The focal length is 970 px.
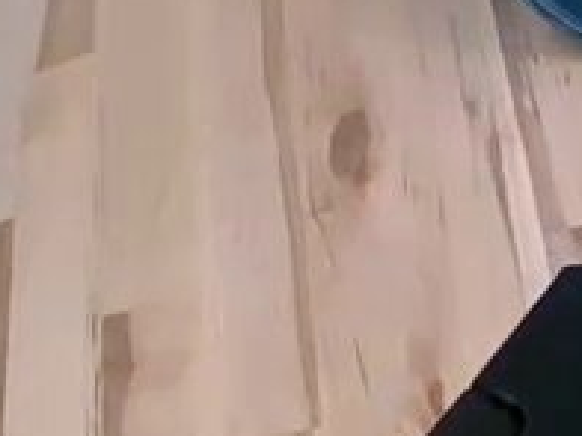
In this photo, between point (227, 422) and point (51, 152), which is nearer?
point (227, 422)

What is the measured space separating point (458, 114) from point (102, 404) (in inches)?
6.74

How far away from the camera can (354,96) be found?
38.1 centimetres

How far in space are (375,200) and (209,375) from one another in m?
0.09

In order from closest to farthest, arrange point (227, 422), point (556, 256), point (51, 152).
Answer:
1. point (556, 256)
2. point (227, 422)
3. point (51, 152)

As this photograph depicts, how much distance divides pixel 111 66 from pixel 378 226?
0.533 feet

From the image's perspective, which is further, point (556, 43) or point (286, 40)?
point (286, 40)

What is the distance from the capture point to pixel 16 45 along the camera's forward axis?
48.9cm

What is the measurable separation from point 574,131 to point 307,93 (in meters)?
0.12

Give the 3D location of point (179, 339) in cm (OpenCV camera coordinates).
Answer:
(-3.9, 4.5, 38.4)

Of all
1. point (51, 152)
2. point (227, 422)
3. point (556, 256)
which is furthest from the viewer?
point (51, 152)

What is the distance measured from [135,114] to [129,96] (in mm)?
10

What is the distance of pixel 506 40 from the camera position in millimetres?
355

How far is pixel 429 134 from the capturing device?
35.8cm

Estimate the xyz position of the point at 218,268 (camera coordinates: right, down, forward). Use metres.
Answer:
(-0.025, 0.019, 0.385)

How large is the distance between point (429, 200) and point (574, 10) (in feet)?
0.28

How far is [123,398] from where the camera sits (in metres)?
0.39

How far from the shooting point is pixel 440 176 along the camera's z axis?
1.146 ft

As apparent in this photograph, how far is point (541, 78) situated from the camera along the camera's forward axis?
34.1cm

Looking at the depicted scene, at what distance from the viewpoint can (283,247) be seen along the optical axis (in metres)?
0.37

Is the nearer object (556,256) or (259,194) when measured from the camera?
(556,256)

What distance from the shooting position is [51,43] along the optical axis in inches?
18.82

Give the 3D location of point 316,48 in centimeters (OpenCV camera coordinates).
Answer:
(1.1, -6.9, 39.9)
